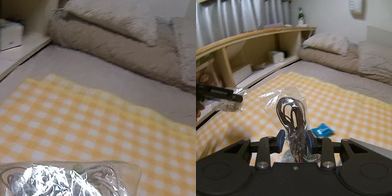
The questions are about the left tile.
how far the spot at (127, 143) from the yellow checked cloth at pixel (71, 120)
[meters]
0.131 m
how far the spot at (161, 12) from the spot at (111, 157)
[meters]
0.958 m
how far the spot at (123, 92) from the spot at (4, 60)
[meters]
0.362 m
